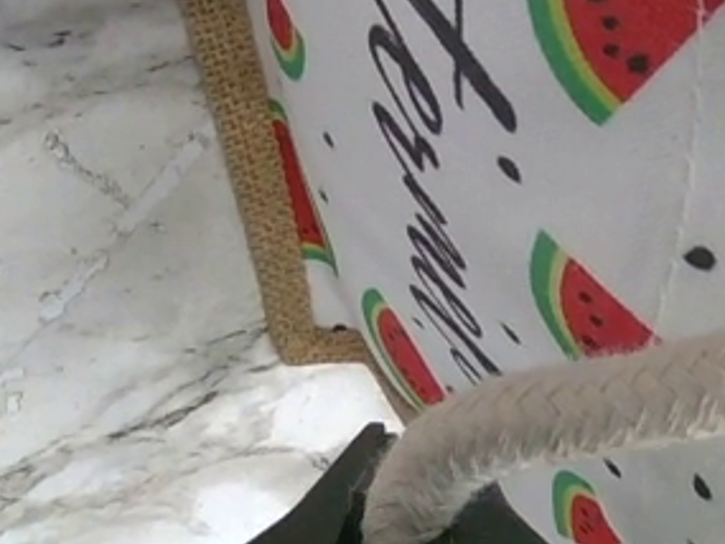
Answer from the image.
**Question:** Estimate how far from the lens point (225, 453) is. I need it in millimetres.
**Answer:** 290 mm from the camera.

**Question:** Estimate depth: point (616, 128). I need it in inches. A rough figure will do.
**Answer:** Depth: 4 in.

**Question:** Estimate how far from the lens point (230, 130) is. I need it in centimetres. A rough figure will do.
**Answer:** Approximately 23 cm.

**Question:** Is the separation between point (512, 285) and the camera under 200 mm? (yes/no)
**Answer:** yes

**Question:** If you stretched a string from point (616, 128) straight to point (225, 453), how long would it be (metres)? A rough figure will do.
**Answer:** Straight line: 0.21 m.

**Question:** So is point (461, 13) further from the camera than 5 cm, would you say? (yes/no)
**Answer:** yes

